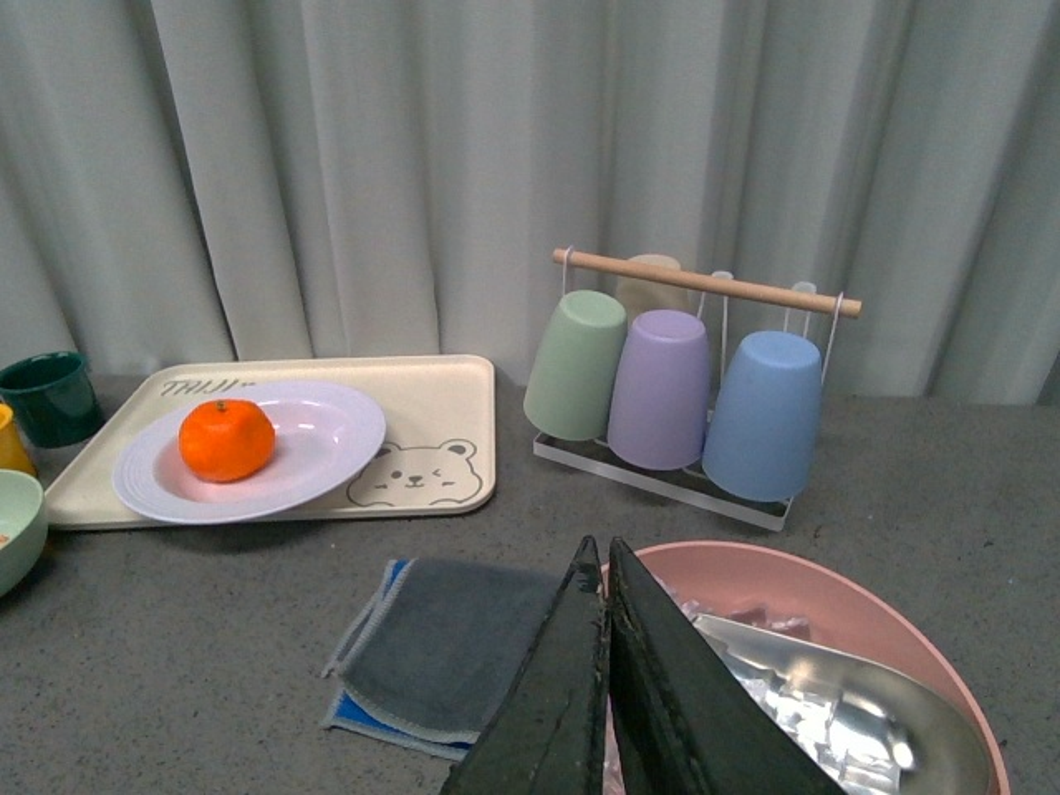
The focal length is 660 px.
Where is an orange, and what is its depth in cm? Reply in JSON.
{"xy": [226, 439], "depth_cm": 54.1}
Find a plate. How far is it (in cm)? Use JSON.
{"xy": [328, 426], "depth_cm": 62.9}
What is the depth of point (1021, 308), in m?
0.67
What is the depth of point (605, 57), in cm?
59.2
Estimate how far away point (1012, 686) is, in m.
0.41
